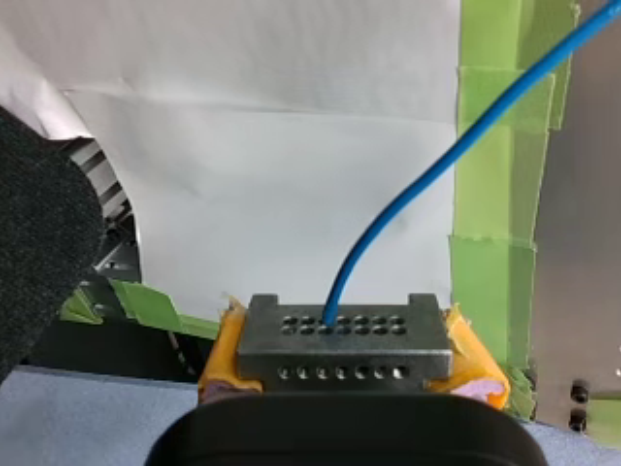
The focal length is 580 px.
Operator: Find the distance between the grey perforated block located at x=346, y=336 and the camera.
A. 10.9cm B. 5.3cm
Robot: A. 10.9cm
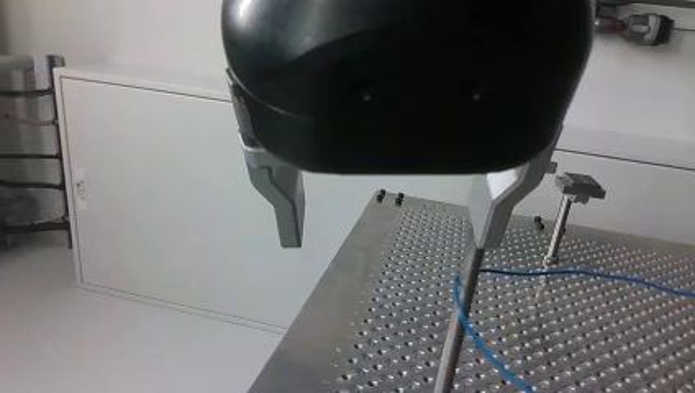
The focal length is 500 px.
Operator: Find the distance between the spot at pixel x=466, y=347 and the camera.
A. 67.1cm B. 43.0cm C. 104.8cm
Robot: B. 43.0cm
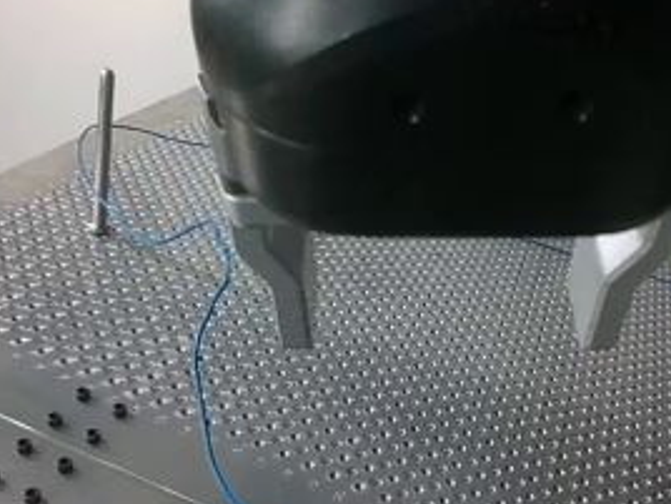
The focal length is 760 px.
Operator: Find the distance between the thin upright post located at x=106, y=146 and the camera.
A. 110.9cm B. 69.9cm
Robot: B. 69.9cm
